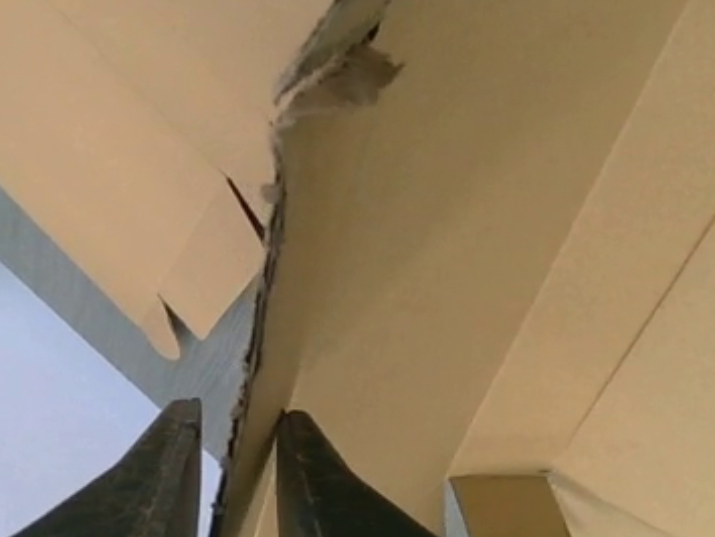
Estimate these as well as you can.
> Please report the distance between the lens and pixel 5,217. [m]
0.736 m.
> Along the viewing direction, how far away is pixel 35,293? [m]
It's roughly 0.788 m from the lens.
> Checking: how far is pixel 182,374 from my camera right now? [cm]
It's roughly 69.8 cm from the lens.
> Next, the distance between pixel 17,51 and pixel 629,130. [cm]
Approximately 44.0 cm.
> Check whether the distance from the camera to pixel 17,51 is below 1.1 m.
yes
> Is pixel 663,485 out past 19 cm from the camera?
yes
